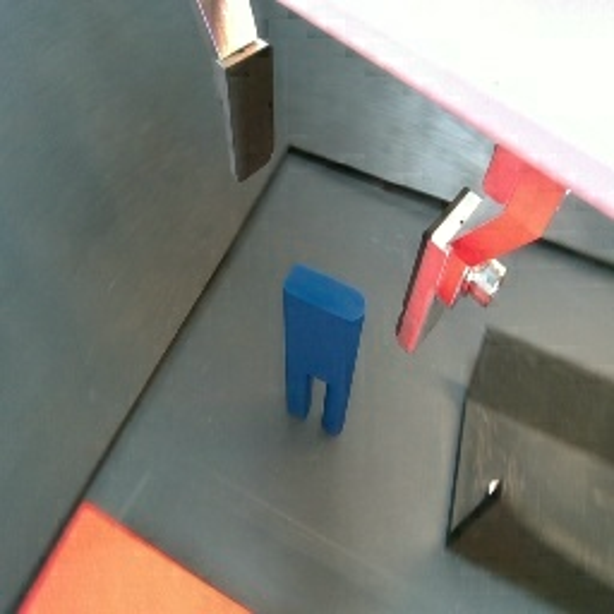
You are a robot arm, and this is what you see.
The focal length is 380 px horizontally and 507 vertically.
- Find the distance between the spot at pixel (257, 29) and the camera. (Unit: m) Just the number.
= 0.371
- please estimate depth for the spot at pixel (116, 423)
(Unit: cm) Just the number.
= 24.2
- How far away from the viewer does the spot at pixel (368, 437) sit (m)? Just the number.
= 0.251
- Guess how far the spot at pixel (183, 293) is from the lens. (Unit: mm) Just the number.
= 285
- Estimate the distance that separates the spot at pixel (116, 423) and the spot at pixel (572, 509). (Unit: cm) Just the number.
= 28.6
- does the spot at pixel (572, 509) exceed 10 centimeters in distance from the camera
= Yes.
